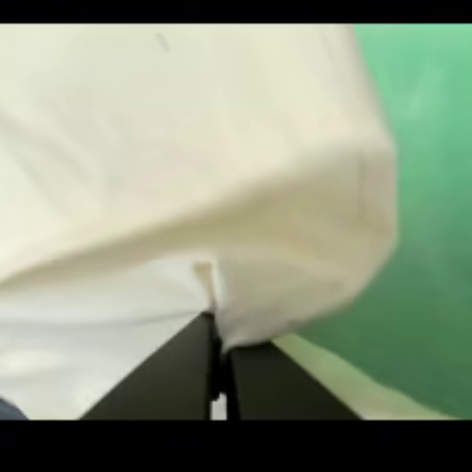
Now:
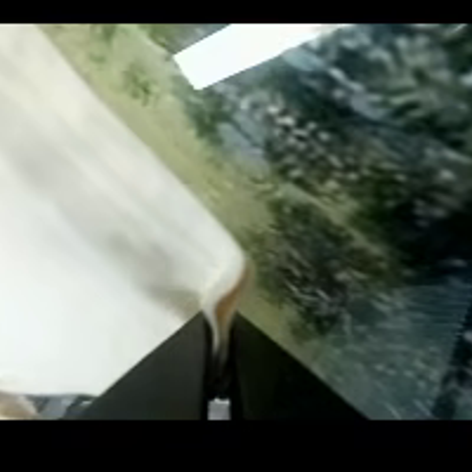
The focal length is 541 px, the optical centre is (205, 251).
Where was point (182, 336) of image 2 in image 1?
on the gripper
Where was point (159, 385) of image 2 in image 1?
on the gripper
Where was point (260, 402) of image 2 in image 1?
on the gripper
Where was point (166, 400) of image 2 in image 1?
on the gripper
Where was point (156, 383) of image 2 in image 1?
on the gripper
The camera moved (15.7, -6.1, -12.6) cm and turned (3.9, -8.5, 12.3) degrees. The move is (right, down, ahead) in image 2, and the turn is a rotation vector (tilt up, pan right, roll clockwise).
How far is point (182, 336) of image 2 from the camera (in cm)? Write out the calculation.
In image 1: it moves with the camera, so can't triangulate
Depth by eye ≈ 14.1 cm
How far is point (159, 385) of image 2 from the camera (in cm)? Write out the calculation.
In image 1: it moves with the camera, so can't triangulate
Depth by eye ≈ 11.0 cm
